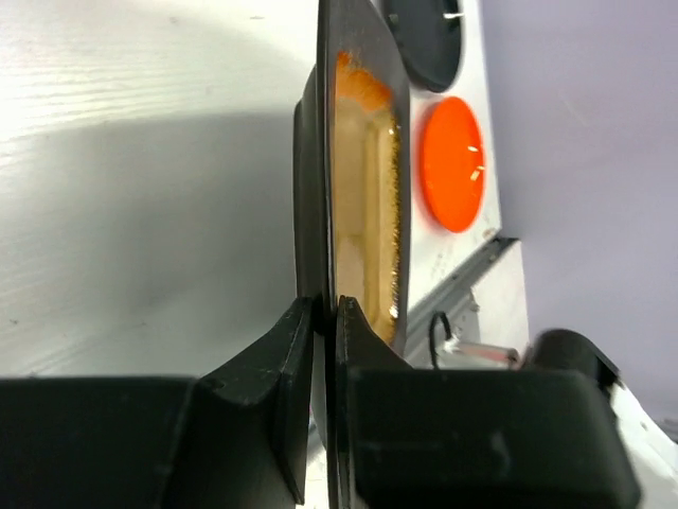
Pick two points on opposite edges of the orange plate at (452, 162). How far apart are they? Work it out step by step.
True size ≈ 14.5 cm
Opposite edges: (450, 97), (450, 231)
Size in the image = 231 - 97 = 134 px
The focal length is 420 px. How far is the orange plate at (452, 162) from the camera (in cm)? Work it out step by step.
Depth = focal length × true size / size in the image = 420 × 14.5 / 134 = 45.4 cm
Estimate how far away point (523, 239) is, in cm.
64.6
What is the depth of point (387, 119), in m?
0.218
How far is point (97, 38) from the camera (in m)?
0.191
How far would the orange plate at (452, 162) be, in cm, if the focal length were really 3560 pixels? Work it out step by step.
Depth = focal length × true size / size in the image = 3560 × 14.5 / 134 = 385.2 cm
